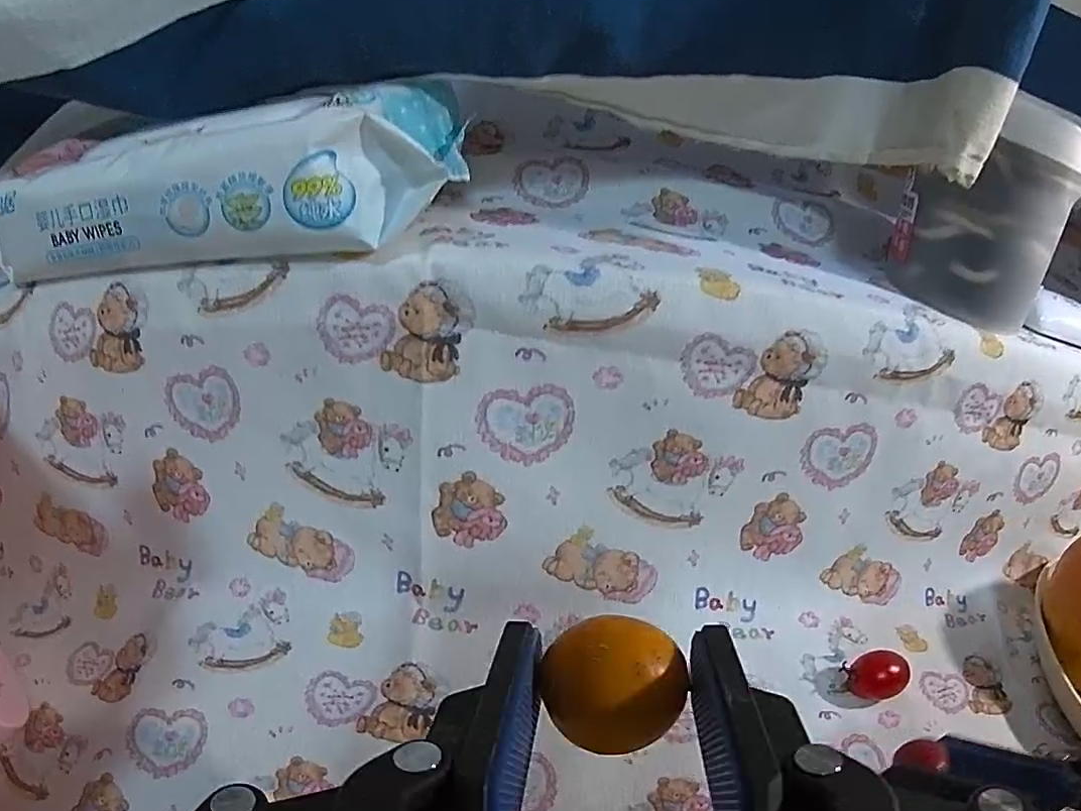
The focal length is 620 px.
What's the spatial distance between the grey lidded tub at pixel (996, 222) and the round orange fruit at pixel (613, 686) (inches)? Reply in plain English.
As the crow flies, the grey lidded tub at pixel (996, 222) to the round orange fruit at pixel (613, 686) is 9.8 inches.
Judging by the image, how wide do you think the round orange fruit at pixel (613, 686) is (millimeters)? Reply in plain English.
From the image, the width of the round orange fruit at pixel (613, 686) is estimated at 28 millimeters.
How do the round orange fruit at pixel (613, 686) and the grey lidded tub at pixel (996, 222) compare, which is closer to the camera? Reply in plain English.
Looking at the round orange fruit at pixel (613, 686) and the grey lidded tub at pixel (996, 222), the camera sits closer to the round orange fruit.
